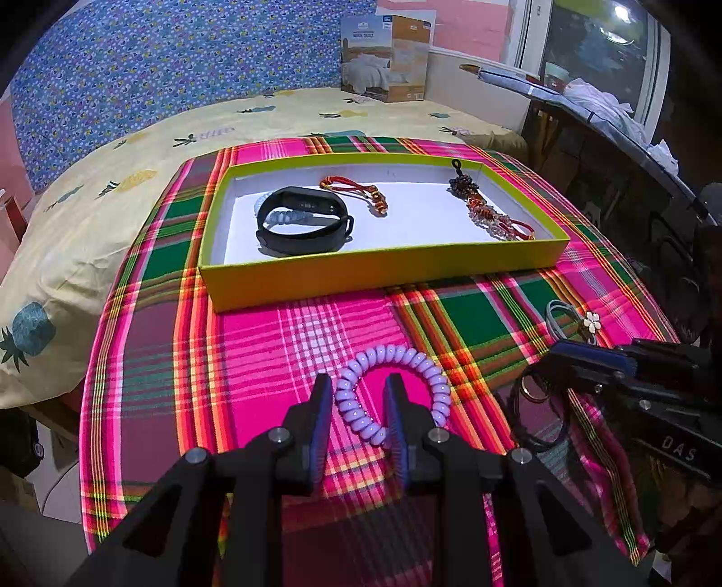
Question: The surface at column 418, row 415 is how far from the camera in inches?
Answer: 3.5 in.

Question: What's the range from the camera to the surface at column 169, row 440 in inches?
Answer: 3.8 in.

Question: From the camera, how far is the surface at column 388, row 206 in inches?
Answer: 9.1 in.

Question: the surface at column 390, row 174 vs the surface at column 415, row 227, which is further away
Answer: The surface at column 390, row 174.

